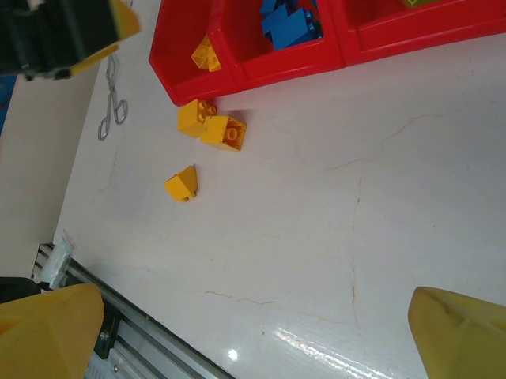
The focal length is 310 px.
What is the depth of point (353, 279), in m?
0.249
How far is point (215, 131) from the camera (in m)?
0.348
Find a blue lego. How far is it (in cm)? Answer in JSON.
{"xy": [297, 29], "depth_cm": 29.5}
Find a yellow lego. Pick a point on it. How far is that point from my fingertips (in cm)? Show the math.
Where the fingertips would meet: pixel (255, 300), depth ≈ 9.4 cm
Yellow lego: pixel (224, 133), depth ≈ 34.1 cm
Ahead = object depth - fingertip depth = 34.1 - 9.4 = 24.7 cm
Right of the fingertips ≈ -3.1 cm
Down from the fingertips ≈ -9.5 cm
Straight-line distance = sqrt(ahead^2 + right^2 + down^2) = sqrt(24.7^2 + (-3.1)^2 + (-9.5)^2) = 26.6 cm
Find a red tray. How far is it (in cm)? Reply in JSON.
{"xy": [364, 31], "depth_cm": 23.7}
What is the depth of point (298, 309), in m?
0.274
